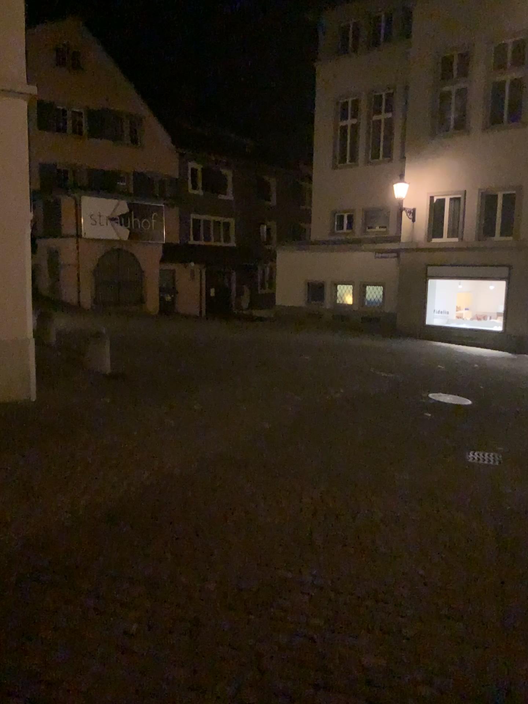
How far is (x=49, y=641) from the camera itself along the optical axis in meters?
2.53

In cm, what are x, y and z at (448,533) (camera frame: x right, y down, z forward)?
(132, 135, 417)

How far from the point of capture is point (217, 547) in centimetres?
363

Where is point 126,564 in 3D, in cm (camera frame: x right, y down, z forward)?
(-77, 124, 330)

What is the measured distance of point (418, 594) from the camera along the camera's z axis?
10.7 feet

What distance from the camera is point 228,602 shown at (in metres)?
2.99

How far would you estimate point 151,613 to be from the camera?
9.23 ft

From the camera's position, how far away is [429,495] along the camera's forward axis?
4.93m

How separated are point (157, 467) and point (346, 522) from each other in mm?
1707

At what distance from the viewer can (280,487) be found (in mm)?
4801

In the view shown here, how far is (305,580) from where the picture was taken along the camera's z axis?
331 cm

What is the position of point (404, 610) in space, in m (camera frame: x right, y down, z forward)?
(0.74, 1.39, 3.06)

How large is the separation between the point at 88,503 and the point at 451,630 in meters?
2.51

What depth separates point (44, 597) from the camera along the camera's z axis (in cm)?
289
